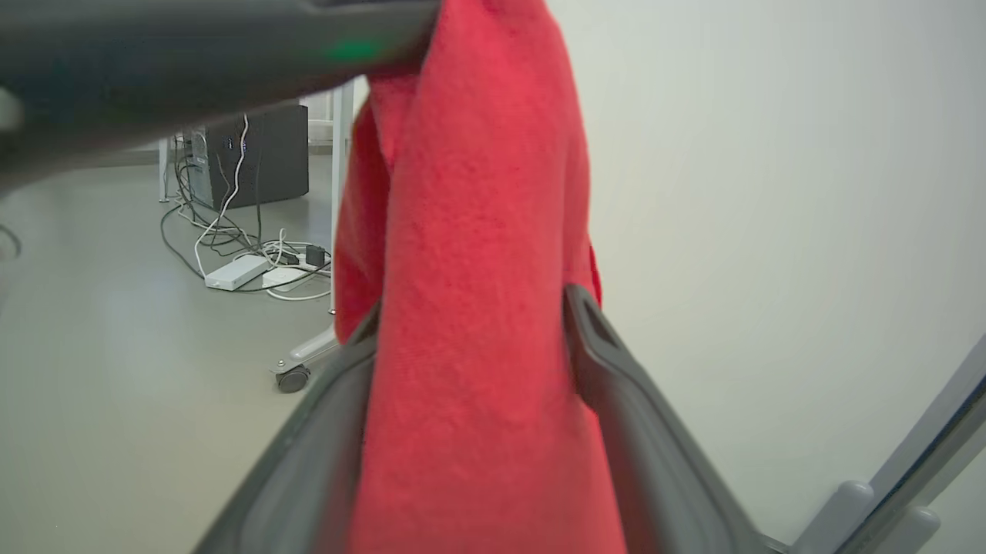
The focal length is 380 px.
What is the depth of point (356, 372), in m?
0.075
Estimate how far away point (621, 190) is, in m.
0.544
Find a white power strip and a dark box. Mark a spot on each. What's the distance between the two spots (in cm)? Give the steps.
White power strip: pixel (234, 270), depth ≈ 117.7 cm
Dark box: pixel (255, 153), depth ≈ 175.1 cm
Gap across the image ≈ 63.2 cm
Depth gap = 175.1 − 117.7 = 57.4 cm
Straight-line distance = √(gap across the image² + depth gap²) = √(63.2² + 57.4²) = 85.4 cm
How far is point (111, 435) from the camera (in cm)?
64.1
